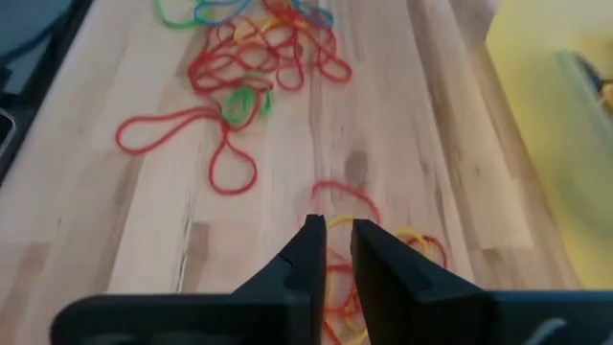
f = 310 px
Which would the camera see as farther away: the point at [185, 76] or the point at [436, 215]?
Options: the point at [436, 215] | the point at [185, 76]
the point at [185, 76]
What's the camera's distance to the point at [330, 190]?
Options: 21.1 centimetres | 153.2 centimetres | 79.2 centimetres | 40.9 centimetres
21.1 centimetres
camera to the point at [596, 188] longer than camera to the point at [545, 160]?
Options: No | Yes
No
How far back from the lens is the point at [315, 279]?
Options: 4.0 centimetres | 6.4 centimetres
6.4 centimetres
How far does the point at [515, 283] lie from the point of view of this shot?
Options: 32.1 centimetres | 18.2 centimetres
18.2 centimetres
